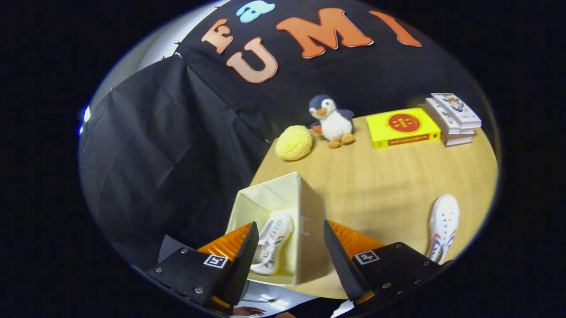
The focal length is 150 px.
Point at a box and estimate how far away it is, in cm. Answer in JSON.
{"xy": [281, 195], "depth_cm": 37.0}
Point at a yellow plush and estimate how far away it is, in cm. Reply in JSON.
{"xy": [293, 145], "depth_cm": 56.8}
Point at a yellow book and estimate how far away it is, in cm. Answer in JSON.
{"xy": [399, 127], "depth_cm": 37.8}
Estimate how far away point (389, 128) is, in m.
0.404
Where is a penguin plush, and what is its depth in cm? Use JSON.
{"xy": [334, 118], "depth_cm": 49.5}
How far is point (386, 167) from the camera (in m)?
0.366
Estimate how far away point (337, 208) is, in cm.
36.8
